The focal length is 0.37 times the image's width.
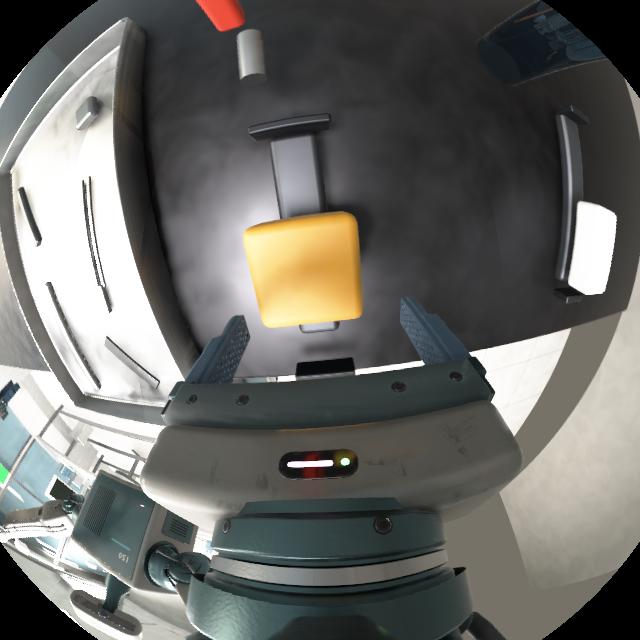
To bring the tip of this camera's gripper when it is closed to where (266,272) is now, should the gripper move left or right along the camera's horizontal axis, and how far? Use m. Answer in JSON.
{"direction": "left", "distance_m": 0.041}

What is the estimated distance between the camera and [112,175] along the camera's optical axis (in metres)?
0.185

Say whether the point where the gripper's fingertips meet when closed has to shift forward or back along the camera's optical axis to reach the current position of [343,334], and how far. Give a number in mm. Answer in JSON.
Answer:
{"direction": "forward", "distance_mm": 147}

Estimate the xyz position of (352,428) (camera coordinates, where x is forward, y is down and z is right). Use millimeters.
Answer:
(58, 29, 9)

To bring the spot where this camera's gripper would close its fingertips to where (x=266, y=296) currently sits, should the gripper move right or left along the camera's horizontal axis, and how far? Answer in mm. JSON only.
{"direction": "left", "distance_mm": 43}

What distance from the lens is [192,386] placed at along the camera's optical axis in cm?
7.9

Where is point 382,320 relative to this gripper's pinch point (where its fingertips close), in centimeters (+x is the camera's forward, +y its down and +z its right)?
(13.6, 0.2, 8.0)

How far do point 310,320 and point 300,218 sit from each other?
7.9cm

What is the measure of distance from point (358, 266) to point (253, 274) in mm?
79

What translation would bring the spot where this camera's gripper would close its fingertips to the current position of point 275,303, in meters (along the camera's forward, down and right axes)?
(0.016, -0.011, -0.037)

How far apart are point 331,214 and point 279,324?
3.74 inches

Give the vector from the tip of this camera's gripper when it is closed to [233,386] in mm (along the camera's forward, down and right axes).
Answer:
(-86, 25, -33)

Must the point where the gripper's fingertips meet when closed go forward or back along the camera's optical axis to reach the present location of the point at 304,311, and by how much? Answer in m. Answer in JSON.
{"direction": "forward", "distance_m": 0.019}

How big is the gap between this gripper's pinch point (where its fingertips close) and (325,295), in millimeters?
21

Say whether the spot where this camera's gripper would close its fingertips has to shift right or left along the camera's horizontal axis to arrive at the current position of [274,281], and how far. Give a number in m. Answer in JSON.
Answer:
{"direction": "left", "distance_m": 0.036}

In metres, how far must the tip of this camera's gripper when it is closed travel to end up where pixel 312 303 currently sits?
0.021

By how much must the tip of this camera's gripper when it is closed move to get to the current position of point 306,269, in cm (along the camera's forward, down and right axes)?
(0.3, -3.5, -1.2)

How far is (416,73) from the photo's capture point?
0.478 ft

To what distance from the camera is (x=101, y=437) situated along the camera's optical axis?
2322 mm

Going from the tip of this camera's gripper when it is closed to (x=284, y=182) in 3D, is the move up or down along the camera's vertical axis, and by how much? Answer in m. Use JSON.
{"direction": "up", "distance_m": 0.128}
